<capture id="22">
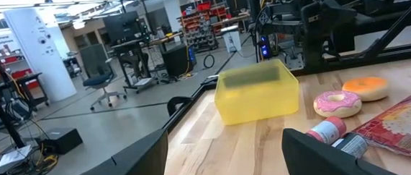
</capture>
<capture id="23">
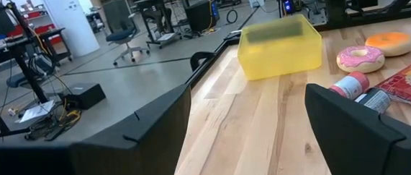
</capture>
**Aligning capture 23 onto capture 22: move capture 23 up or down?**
down

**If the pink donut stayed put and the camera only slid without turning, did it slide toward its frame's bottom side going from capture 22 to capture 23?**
yes

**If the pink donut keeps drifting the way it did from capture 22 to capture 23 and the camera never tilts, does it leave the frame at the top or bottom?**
top

